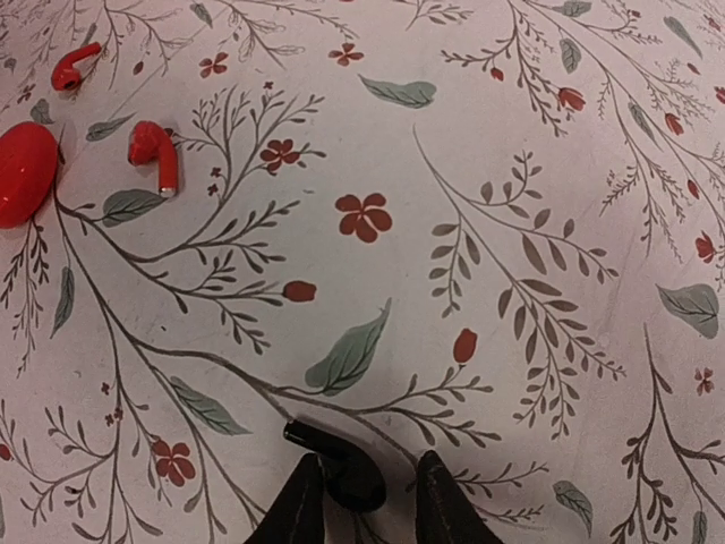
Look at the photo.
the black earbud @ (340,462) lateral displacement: left by 8 mm
